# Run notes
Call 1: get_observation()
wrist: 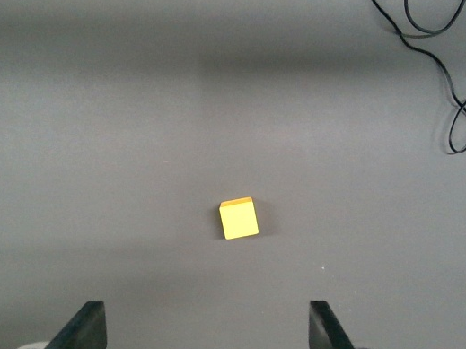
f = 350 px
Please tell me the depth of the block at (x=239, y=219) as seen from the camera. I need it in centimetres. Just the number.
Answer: 51.7
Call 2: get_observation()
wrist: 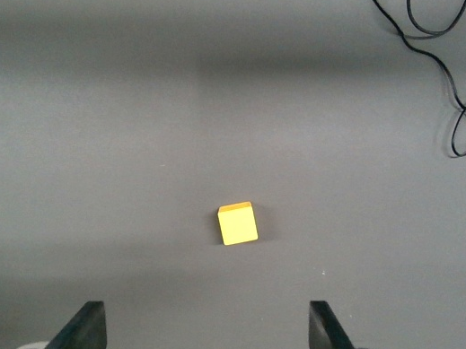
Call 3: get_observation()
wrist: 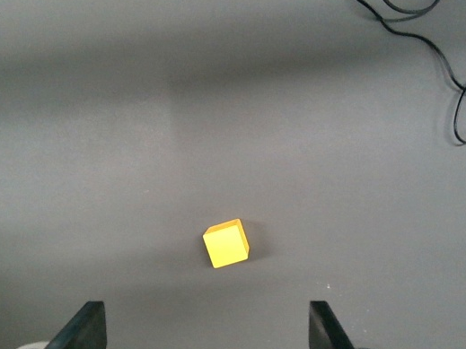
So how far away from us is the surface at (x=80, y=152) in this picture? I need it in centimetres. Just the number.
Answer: 53.8
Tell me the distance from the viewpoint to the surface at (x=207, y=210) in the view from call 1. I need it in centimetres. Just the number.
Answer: 56.6
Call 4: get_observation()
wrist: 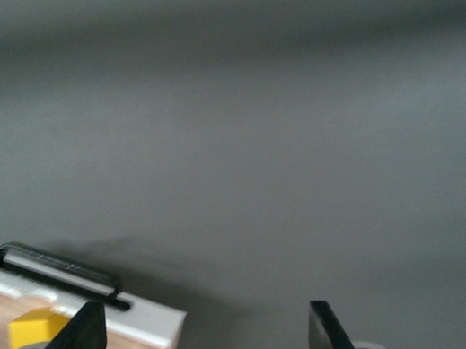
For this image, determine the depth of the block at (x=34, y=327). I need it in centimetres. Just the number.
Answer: 39.7
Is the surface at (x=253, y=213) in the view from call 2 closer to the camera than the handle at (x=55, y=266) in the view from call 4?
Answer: Nope.
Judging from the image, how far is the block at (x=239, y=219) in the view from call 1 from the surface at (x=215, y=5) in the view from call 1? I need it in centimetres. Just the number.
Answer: 33.2
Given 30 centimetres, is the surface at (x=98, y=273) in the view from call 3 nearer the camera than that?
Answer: Nope.
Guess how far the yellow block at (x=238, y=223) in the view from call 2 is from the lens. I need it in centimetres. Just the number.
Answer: 50.5
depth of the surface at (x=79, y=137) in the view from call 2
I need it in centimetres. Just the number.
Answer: 54.5
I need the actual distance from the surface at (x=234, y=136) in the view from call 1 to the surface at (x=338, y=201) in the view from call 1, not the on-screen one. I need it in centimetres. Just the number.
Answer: 19.8
